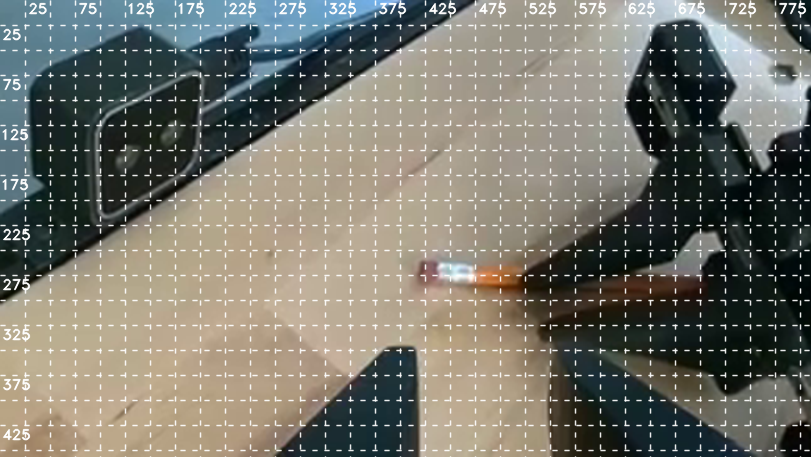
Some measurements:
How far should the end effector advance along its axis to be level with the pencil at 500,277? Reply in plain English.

Something like 18.2 centimetres.

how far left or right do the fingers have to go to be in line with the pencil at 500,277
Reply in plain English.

Maybe 2.5 centimetres right.

